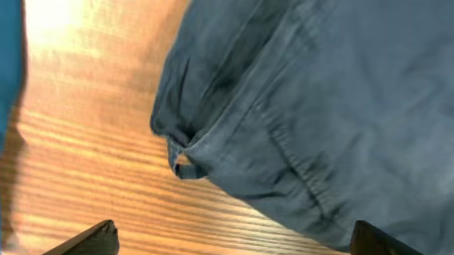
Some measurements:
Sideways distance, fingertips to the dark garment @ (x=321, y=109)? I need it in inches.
right by 2.9 in
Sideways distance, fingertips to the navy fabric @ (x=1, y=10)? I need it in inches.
left by 5.0 in
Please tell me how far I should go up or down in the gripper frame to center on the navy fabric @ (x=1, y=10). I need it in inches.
up by 3.0 in
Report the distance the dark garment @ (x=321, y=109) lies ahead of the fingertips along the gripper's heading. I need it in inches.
5.7 in
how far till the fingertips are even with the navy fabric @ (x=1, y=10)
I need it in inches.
3.4 in
